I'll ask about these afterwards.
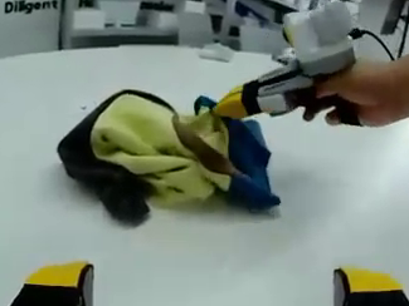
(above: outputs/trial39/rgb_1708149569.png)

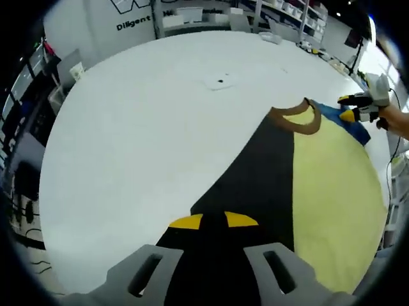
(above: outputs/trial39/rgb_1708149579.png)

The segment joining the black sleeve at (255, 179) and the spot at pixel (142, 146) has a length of 6 inches.
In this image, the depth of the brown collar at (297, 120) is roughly 7 inches.
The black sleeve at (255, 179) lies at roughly 5 inches from the camera.
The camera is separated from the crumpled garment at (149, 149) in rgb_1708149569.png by 10 inches.
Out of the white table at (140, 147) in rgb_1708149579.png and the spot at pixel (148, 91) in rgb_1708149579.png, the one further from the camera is the spot at pixel (148, 91) in rgb_1708149579.png.
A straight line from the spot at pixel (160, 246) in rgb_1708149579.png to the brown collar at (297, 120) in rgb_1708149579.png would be 9 inches long.
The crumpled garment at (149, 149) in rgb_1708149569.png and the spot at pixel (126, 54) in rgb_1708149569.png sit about 29 inches from each other.
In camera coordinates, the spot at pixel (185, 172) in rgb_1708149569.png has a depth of 10 inches.
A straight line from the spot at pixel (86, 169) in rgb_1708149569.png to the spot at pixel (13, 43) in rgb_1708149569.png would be 98 inches long.
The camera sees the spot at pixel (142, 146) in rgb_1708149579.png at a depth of 6 inches.
